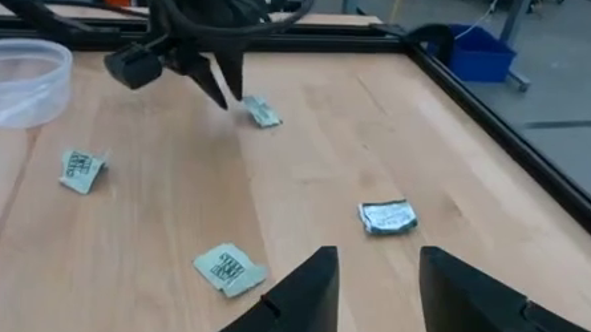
Bucketing x into two bins where bin 0 is the right half, which does the container at (28, 100) fall in, column 0 or column 1?

column 1

If the left side of the image is trimmed away right up to the gripper, is the pale green packet at (225, 266) removed?

yes

With pixel columns counted from the left edge, is the centre column minus the container at (28, 100)'s column negative or positive?

positive

